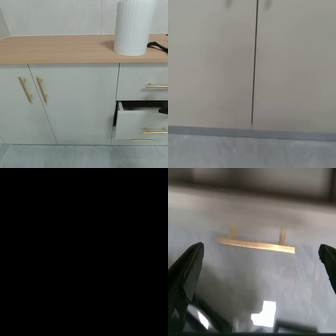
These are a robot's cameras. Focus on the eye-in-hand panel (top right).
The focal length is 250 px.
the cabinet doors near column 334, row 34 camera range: 0.557 m
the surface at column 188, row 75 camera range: 0.631 m
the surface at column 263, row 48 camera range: 0.579 m
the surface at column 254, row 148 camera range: 0.850 m
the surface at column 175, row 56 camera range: 0.591 m
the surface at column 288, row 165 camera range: 0.808 m
